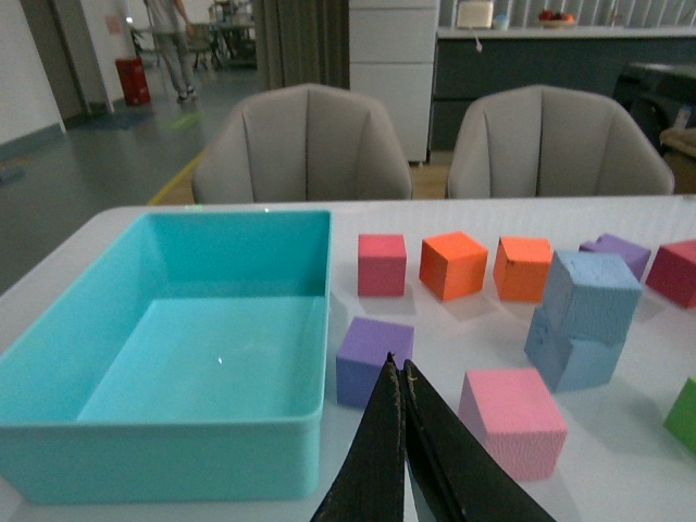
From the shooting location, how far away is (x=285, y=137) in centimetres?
95.8

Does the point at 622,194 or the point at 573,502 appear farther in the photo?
the point at 622,194

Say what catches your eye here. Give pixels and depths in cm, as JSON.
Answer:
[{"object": "purple cube", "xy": [373, 360], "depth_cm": 36.1}]

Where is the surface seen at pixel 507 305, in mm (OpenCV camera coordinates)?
(197, 46, 535)

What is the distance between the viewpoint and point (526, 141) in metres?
0.994

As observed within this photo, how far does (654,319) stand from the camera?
1.666 ft

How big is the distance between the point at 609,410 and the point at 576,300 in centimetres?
11.4

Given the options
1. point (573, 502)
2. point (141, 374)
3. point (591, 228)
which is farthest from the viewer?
point (591, 228)

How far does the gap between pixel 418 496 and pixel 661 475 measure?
368 millimetres

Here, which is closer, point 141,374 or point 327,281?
point 327,281

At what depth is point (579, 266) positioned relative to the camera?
15.05 inches

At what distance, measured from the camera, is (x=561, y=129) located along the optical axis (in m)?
0.987

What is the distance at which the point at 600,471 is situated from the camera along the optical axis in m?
0.341

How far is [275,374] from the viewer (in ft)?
1.430

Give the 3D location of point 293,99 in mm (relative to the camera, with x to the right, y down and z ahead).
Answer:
(-122, -374, 965)

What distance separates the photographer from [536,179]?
1.026 m

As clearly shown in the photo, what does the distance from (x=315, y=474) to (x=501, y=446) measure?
0.136 m

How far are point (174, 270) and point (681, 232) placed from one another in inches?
31.10
